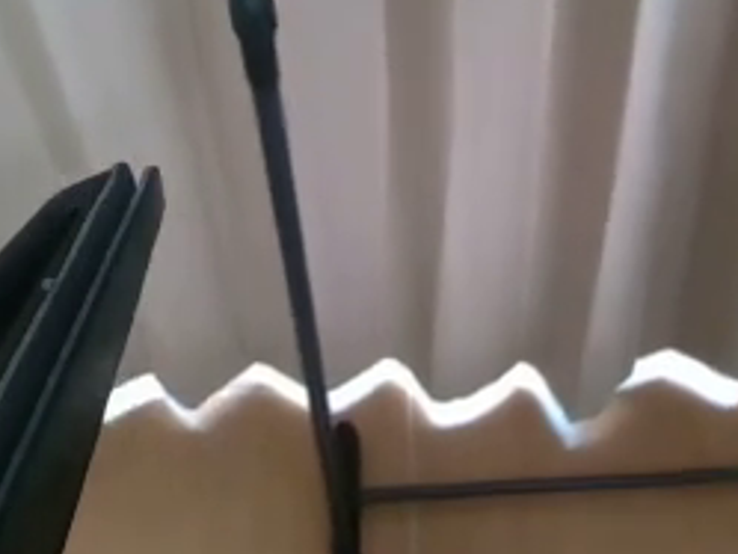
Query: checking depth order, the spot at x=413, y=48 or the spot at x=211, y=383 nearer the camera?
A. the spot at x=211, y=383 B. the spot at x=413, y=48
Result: B.
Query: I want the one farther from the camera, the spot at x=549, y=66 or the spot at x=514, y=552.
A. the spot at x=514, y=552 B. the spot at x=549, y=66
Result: A.
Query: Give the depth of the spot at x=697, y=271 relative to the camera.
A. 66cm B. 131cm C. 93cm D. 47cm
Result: B.
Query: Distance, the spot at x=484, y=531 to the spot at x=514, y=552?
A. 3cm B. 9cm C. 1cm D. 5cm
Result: D.
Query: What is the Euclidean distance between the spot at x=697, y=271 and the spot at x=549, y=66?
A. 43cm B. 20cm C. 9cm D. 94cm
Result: A.
